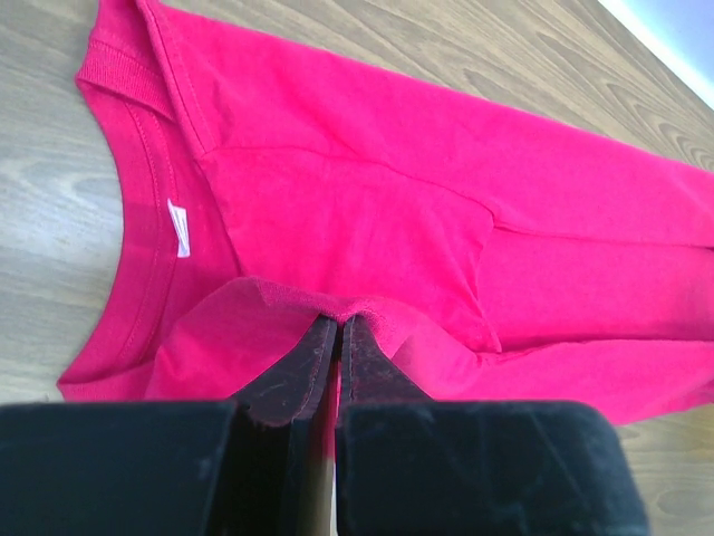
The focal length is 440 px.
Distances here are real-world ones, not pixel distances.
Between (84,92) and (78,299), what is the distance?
10.2 cm

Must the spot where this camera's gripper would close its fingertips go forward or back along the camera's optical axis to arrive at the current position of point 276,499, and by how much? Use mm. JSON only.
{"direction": "back", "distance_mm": 91}

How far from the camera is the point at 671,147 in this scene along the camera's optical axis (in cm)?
45.8

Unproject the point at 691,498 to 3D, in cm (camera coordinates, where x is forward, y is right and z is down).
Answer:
(49.6, 37.9, 25.7)

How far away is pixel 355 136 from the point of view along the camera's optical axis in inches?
10.92

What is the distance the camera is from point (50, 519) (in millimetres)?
29

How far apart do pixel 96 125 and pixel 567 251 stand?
1.172 feet

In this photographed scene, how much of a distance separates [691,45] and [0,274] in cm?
61.0

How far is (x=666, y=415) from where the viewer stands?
46.7 centimetres

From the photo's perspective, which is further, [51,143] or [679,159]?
[679,159]

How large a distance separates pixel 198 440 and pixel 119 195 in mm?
228

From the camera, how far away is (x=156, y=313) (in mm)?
229

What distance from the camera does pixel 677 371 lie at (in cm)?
40.0

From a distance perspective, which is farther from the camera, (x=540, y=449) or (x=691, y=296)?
(x=691, y=296)

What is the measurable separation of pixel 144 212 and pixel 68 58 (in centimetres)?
8.2

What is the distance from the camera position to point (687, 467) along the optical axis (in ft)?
1.607

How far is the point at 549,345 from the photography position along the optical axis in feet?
1.137

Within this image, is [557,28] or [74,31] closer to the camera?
[74,31]

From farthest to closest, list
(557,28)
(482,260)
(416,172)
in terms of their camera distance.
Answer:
(557,28) → (482,260) → (416,172)

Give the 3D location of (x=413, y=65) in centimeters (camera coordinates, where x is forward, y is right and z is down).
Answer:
(30.6, 3.7, -14.7)

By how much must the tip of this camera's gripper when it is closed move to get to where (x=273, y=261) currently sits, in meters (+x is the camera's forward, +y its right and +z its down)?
(0.106, -0.045, -0.023)

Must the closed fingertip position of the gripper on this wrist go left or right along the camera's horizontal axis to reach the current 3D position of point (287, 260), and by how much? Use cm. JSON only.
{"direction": "left", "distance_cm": 3.7}

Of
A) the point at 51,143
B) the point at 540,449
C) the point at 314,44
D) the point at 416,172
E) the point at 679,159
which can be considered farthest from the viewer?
the point at 679,159

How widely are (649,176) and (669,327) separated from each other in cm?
16.2

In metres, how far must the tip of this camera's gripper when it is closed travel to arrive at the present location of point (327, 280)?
0.124

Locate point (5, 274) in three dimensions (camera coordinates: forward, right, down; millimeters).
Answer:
(204, -168, 0)

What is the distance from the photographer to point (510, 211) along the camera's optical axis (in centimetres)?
33.8
